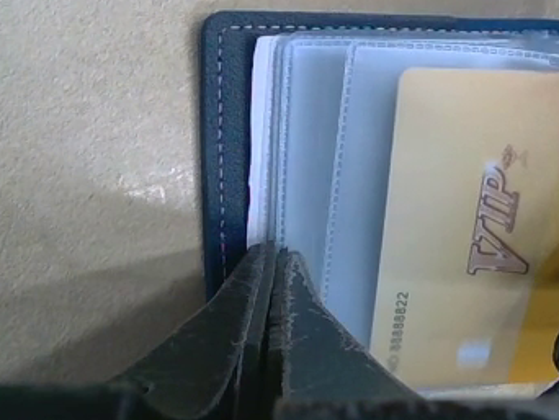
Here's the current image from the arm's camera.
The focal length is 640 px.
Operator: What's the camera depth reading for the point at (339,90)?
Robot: 13.7 centimeters
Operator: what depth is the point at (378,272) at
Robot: 15.3 centimeters
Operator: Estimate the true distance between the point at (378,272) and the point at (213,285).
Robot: 3.9 centimeters
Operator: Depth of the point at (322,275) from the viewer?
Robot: 15.2 centimeters
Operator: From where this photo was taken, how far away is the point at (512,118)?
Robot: 13.8 centimeters
